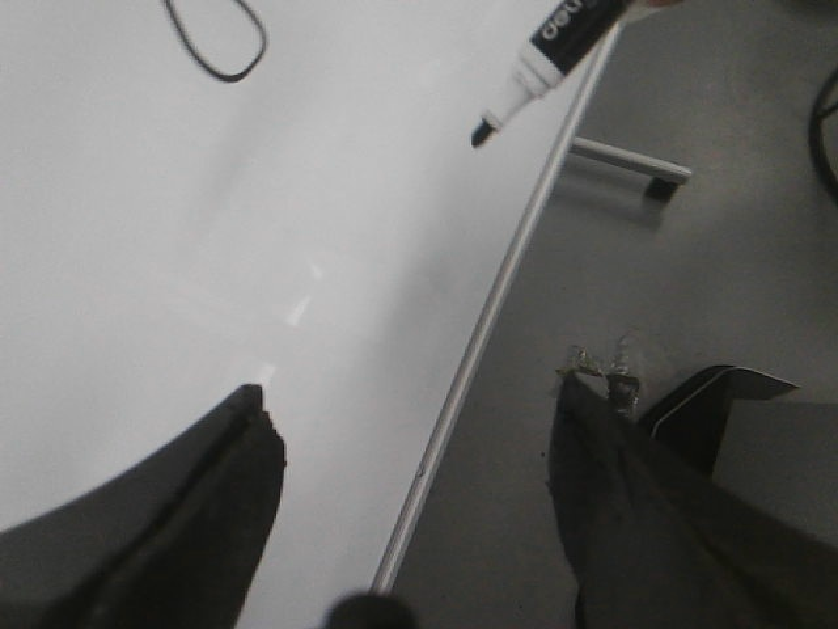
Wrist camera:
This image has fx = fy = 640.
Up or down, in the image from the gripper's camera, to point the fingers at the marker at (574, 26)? Up.
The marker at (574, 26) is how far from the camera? 7 inches.
